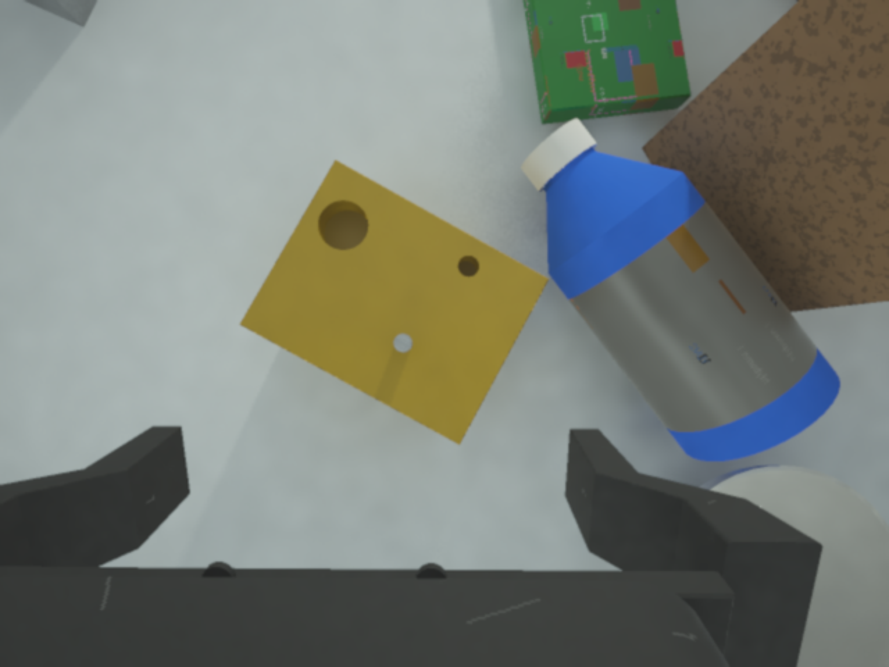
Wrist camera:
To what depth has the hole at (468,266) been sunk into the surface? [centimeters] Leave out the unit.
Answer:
1.1
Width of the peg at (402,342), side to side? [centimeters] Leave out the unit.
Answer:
0.6
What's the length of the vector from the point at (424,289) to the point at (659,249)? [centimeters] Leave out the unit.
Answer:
8.7
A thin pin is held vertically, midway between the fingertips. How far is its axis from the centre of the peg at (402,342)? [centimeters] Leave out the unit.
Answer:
3.5
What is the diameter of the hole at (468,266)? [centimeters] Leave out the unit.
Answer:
0.8
